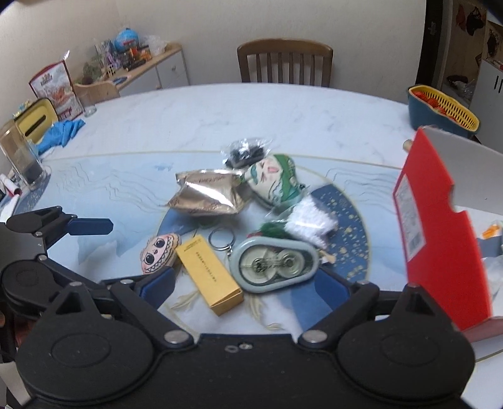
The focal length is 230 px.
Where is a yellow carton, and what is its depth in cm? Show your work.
Pixel: (209, 277)
Endpoints: (194, 284), (224, 265)
Size in the image = sqrt((224 - 194)**2 + (284 - 265)**2) = 36 px
Physical size ~ 3.1 cm
Depth = focal length * physical size / size in the image = 230 * 3.1 / 36 = 19.8 cm
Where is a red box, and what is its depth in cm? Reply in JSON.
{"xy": [440, 233], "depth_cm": 15.1}
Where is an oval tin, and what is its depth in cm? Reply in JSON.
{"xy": [273, 266], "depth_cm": 20.8}
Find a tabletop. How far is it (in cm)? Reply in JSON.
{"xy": [189, 120], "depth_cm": 44.1}
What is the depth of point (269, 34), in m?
0.900
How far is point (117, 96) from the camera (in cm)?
64.5
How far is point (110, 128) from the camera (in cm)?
48.5
